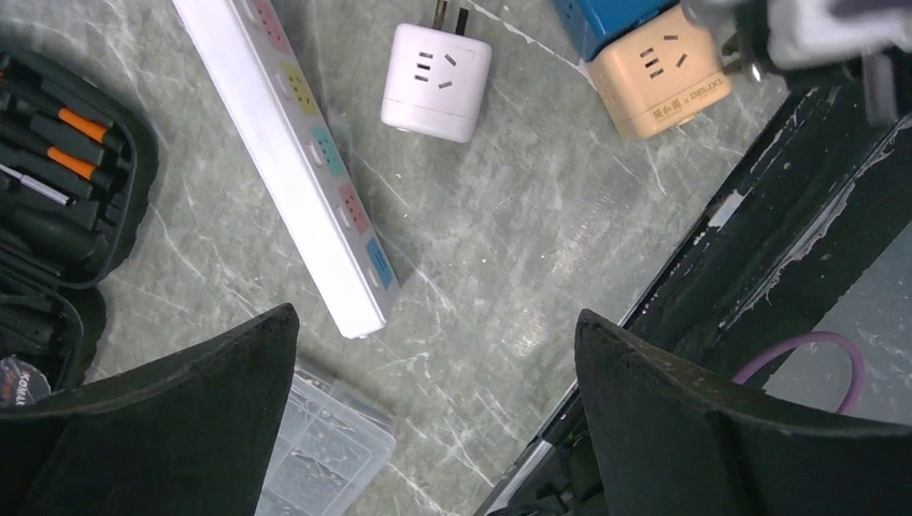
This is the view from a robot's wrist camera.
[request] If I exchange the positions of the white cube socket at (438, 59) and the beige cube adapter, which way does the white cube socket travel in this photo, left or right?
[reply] right
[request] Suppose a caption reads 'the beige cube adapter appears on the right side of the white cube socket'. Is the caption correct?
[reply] yes
